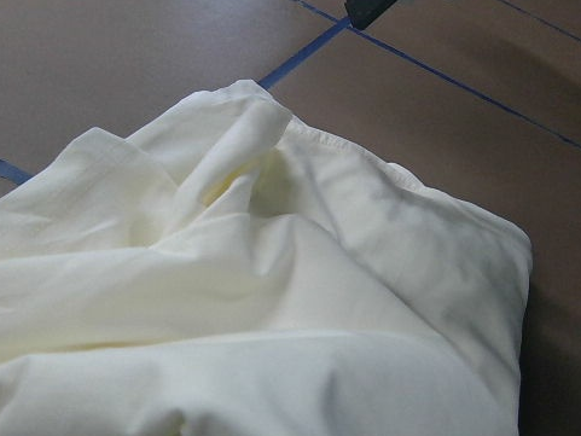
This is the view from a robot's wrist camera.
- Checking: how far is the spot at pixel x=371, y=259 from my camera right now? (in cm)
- about 29.7 centimeters
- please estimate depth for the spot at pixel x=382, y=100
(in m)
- about 0.492 meters
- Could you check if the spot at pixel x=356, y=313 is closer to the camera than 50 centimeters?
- yes
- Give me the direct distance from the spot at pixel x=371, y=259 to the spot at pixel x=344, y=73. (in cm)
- about 26.1 centimeters
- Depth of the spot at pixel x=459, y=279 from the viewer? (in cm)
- about 29.9 centimeters
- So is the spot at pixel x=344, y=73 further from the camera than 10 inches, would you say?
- yes
